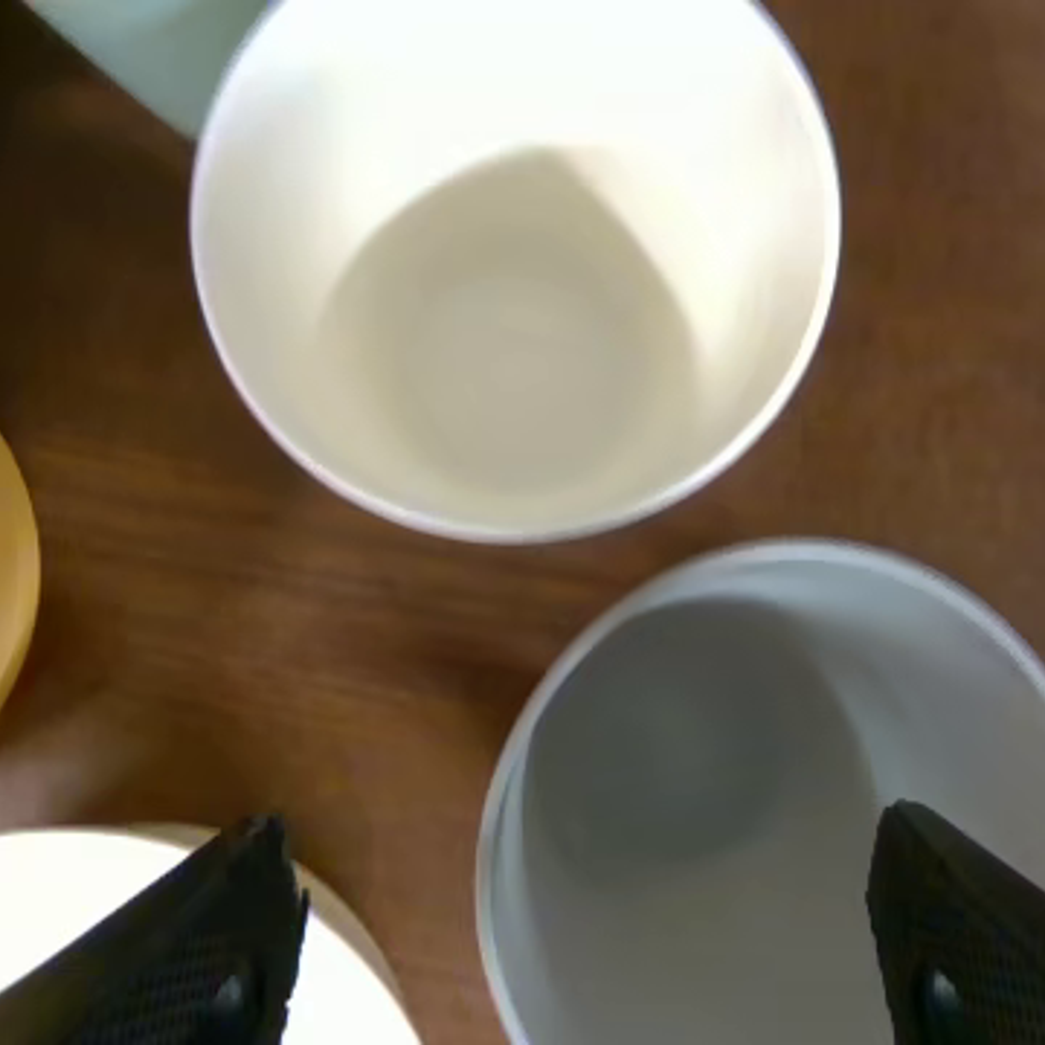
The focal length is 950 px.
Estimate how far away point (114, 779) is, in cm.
18.4
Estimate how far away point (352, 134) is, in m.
0.141
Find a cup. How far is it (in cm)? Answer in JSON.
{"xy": [518, 178], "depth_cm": 17.5}
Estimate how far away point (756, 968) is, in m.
0.157
